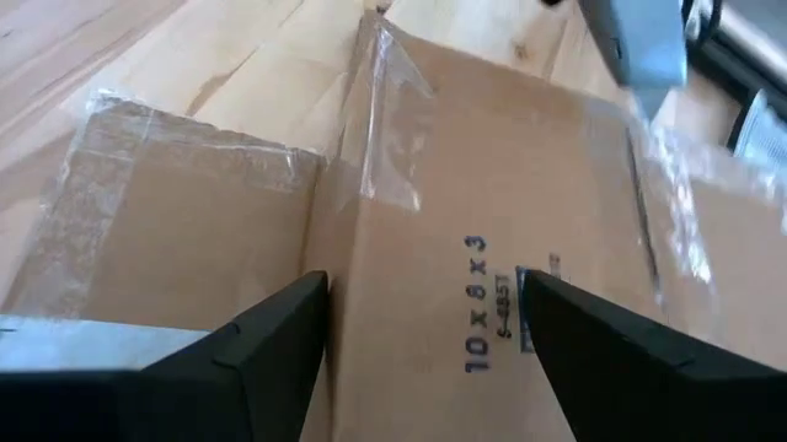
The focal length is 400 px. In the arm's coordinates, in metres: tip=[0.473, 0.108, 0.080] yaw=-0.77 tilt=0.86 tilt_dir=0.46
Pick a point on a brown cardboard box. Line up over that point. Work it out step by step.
Brown cardboard box: pixel (476, 186)
Going straight down, the gripper lands at: (430, 287)
Offset right in the picture ≈ 0.013 m
Offset up in the picture ≈ 0.031 m
Picture right, in the arm's axes = (cos(yaw), sin(yaw)) = (cos(-0.77), sin(-0.77)) = (0.718, -0.696)
Picture up, in the arm's axes = (-sin(yaw), cos(yaw)) = (0.696, 0.718)
Move = offset right · picture right + offset up · picture up = 0.013 · (0.718, -0.696) + 0.031 · (0.696, 0.718) = (0.031, 0.013) m
Goal = tip + move = (0.473, 0.108) + (0.031, 0.013) = (0.504, 0.121) m
Length of the move = √(0.031² + 0.013²) = 0.034 m
Lined up already (within 0.02 m)? 0.034 ≥ 0.02, so no
